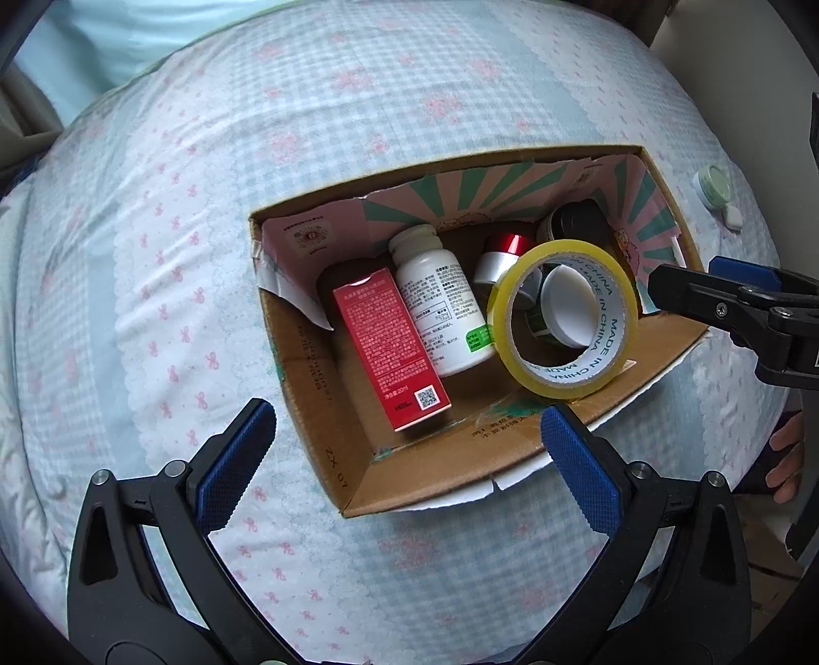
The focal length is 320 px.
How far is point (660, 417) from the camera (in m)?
0.249
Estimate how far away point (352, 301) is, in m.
0.208
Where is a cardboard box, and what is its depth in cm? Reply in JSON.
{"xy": [371, 467], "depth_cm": 19.0}
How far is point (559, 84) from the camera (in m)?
0.311
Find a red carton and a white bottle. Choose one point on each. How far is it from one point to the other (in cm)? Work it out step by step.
Red carton: at (390, 349), depth ≈ 20.4 cm
White bottle: at (430, 280), depth ≈ 20.9 cm
Gap in the image plane ≈ 5.2 cm
Depth gap = 20.9 - 20.4 = 0.5 cm
Distance = √(gap in the image plane² + depth gap²) = √(5.2² + 0.5²) = 5.2 cm
